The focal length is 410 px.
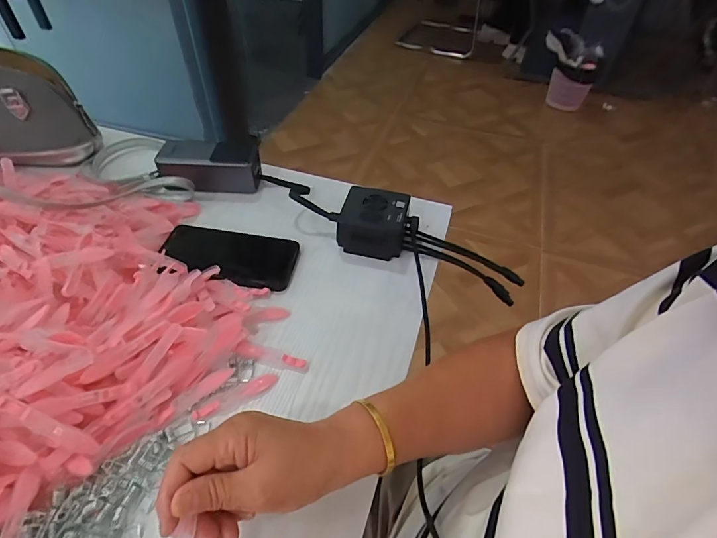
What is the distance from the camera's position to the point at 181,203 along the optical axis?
548mm

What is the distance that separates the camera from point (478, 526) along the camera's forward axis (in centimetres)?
30.2

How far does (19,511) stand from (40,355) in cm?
11.4

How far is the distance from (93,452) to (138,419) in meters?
0.04

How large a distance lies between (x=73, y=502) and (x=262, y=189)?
0.41 meters

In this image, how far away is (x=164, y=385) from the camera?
360 millimetres

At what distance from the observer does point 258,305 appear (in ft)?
1.46

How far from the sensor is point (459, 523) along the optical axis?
32.1 centimetres

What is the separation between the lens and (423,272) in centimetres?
50.1

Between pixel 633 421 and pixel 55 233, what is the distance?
21.86 inches

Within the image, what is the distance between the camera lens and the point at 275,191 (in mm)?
594

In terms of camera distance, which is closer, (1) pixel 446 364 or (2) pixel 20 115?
(1) pixel 446 364

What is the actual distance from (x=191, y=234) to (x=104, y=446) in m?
0.25

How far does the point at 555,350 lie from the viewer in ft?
1.04

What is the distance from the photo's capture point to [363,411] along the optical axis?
1.021 ft

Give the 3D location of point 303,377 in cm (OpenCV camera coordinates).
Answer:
(-5.3, 10.3, 39.4)

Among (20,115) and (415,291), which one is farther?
(20,115)

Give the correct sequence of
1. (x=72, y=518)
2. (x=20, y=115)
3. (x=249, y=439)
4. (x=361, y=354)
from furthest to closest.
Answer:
(x=20, y=115), (x=361, y=354), (x=72, y=518), (x=249, y=439)

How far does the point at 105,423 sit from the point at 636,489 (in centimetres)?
37.0

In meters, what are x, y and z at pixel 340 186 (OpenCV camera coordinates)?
(-0.027, -0.121, 0.606)

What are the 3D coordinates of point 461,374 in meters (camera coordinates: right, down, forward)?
(0.084, 0.087, 0.339)

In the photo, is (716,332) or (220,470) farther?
(220,470)

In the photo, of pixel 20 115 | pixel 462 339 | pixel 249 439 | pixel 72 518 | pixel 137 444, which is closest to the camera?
pixel 249 439
